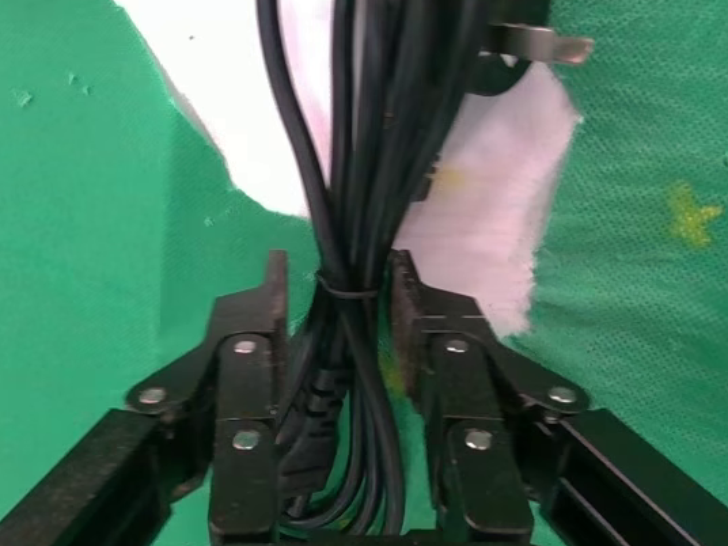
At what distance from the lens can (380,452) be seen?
0.177 metres

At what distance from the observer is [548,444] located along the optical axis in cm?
11.0

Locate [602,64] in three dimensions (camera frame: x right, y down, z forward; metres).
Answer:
(0.060, -0.053, 0.156)

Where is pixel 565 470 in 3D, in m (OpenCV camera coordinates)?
(0.035, 0.034, 0.107)

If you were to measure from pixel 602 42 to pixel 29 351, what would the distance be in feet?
0.773

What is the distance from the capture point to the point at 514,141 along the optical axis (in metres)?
0.166

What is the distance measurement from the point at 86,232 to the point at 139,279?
0.090 feet

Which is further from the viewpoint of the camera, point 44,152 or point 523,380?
point 44,152

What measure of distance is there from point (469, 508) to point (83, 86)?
188 millimetres

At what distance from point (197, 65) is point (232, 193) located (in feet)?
0.140

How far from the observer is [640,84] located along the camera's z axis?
156 mm

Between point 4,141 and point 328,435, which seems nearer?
point 328,435

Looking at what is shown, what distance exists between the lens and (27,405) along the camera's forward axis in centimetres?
24.5

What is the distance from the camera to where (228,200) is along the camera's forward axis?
19.6 cm

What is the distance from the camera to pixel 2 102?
0.208 m

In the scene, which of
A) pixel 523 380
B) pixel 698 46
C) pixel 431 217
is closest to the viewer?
pixel 523 380

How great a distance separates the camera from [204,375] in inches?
4.47
